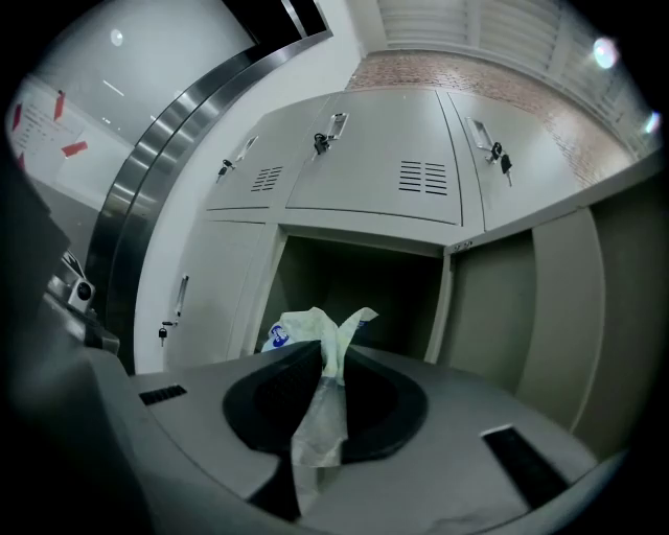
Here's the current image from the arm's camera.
Question: How far does the point at column 261, row 301 lie from the point of view of this shot in inches?
Answer: about 9.4 inches

Question: Depth of the point at column 262, row 145 from the viewer in inches?
Answer: about 13.6 inches

Question: The point at column 200, row 312 — depth in inches?
Answer: about 10.4 inches

Question: Can you tell how far the point at column 313, row 177 is from the camera in inches?
Answer: about 9.9 inches

Question: closest to cam between the point at column 468, row 343 and the point at column 270, row 137?
Answer: the point at column 468, row 343

Question: Depth reading at the point at column 264, row 303 in inches?
Answer: about 9.6 inches

Question: Measure how far the point at column 468, row 343 and the point at column 261, row 301 are from each other. (in inches)
Answer: about 10.7 inches

